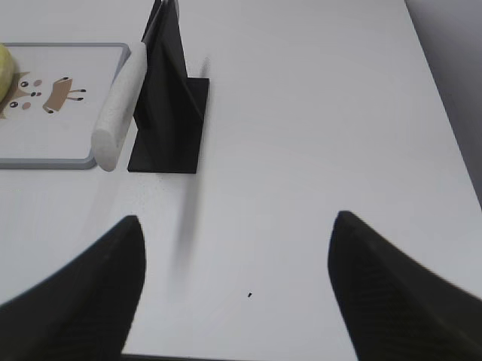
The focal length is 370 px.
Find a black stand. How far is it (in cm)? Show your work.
Position in the image: (171, 103)
Opposite edges: (163, 172), (179, 31)
Span in the image = √((179 − 163)² + (172 − 31)²) = 142 px
Actual span ≈ 17.1 cm
Depth = focal length × actual span ÷ span in the image = 370 × 17.1 ÷ 142 = 44.6 cm
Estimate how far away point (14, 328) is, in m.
0.064
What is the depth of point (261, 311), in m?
0.338
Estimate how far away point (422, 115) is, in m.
0.472
